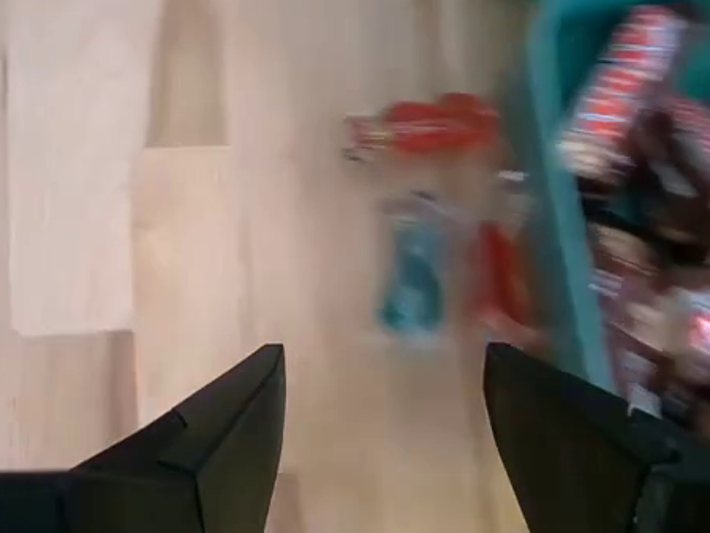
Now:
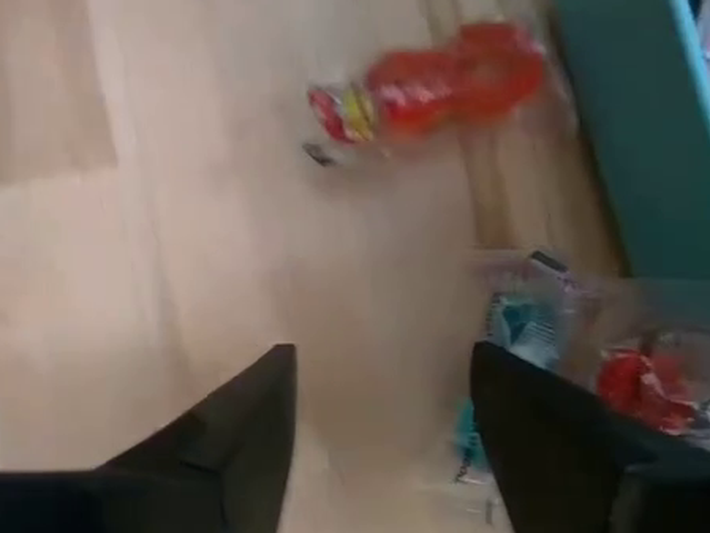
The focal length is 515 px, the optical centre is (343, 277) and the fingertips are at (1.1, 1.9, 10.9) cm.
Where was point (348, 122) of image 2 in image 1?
[371, 140]
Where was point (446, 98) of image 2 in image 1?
[432, 135]
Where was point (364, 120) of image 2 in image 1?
[382, 140]
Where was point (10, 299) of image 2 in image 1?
[153, 217]
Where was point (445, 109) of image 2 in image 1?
[430, 142]
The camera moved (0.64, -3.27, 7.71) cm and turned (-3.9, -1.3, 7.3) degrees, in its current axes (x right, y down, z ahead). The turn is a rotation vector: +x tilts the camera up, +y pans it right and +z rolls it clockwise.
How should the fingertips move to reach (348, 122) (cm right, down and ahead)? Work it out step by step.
Match in image 1: (371, 140)
Lens distortion: small
With the camera's turn undone = (371, 140) rotated by (3.9, 1.3, -7.3) degrees = (363, 98)
Shift in y = 98 - 122 = -24 px
Pixels from centre = 98 - 277 = -179 px
Depth = (focal length × move down - pixels from centre × move ahead) / shift = (515 × (-3.27) - (-179) × 7.71) / (-24) = (-1684.05 - (-1380.09)) / (-24) = -303.96 / (-24) = 12.7 cm
Right of the camera = (x - centre x) × depth / focal length = (348 - 343) × 12.7 / 515 = 0.1 cm
Down from the camera = (y - centre y) × depth / focal length = (122 - 277) × 12.7 / 515 = -3.8 cm
From the fingertips = (right, down, depth) - fingertips = (0.1, -3.8, 12.7) - (1.1, 1.9, 10.9) = (-1.0, -5.7, 1.8) cm
Would the fingertips close on that exact spot? no
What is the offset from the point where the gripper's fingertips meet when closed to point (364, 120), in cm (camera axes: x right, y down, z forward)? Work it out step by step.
Match in image 1: (382, 140)
Lens distortion: small
With the camera's turn undone = (382, 140) rotated by (3.9, 1.3, -7.3) degrees = (374, 97)
Shift in y = 97 - 120 = -23 px
Pixels from centre = 97 - 277 = -180 px
Depth = (focal length × move down - pixels from centre × move ahead) / shift = (515 × (-3.27) - (-180) × 7.71) / (-23) = (-1684.05 - (-1387.8)) / (-23) = -296.25 / (-23) = 12.9 cm
Right of the camera = (x - centre x) × depth / focal length = (364 - 343) × 12.9 / 515 = 0.5 cm
Down from the camera = (y - centre y) × depth / focal length = (120 - 277) × 12.9 / 515 = -3.9 cm
From the fingertips = (right, down, depth) - fingertips = (0.5, -3.9, 12.9) - (1.1, 1.9, 10.9) = (-0.6, -5.8, 2.0) cm
Would the fingertips close on that exact spot? no
